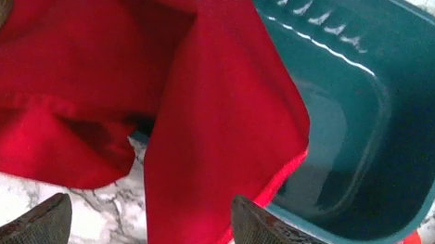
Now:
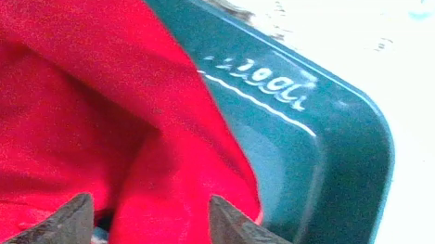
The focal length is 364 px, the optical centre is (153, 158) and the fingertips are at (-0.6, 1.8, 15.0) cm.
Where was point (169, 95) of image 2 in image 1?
out of view
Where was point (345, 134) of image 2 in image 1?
[414, 73]
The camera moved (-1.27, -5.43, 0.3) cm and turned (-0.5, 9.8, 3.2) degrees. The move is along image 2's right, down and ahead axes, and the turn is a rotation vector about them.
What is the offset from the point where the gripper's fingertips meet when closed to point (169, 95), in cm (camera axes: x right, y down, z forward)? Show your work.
In image 1: out of view, so can't triangulate
Depth by eye ≈ 18.6 cm
Right of the camera = (x - centre x) · depth / focal length = (169 - 153) · 18.6 / 364 = 0.8 cm
Down from the camera = (y - centre y) · depth / focal length = (95 - 158) · 18.6 / 364 = -3.2 cm
From the fingertips = (right, down, depth) - fingertips = (0.8, -3.2, 18.6) - (-0.6, 1.8, 15.0) = (1.4, -5.0, 3.6) cm
Is that point where the fingertips would close? no
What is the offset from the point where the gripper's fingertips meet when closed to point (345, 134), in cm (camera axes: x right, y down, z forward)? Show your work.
In image 1: (414, 73)
Lens distortion: small
With the camera's turn undone = (414, 73) rotated by (0.5, -9.8, -3.2) degrees = (325, 67)
Disparity in y = 67 - 134 = -67 px
Pixels from centre = 67 - 158 = -91 px
Depth = (focal length · move down - pixels from centre · move ahead) / disparity = (364 · (-5.43) - (-91) · 0.3) / (-67) = (-1976.52 - (-27.3)) / (-67) = -1949.22 / (-67) = 29.1 cm
Right of the camera ≈ 15.5 cm
Down from the camera ≈ -1.9 cm
From the fingertips = (right, down, depth) - fingertips = (15.5, -1.9, 29.1) - (-0.6, 1.8, 15.0) = (16.1, -3.7, 14.1) cm
Is that point where the fingertips would close? no
